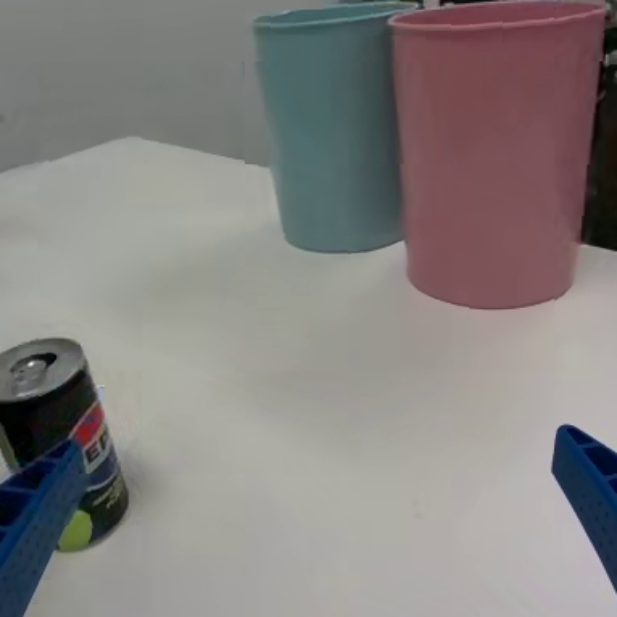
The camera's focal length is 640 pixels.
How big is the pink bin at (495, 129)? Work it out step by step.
Actual span ≈ 26.4 cm
Edge pixels: (496, 3), (516, 307)
Span in pixels = √((516 - 496)² + (307 - 3)²) = 305 px
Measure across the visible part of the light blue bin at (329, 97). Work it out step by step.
Actual span ≈ 26.5 cm
Edge pixels: (330, 7), (330, 252)
Span in pixels = 252 - 7 = 245 px
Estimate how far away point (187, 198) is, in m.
0.83
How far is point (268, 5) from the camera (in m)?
1.91
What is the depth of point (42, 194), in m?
0.90
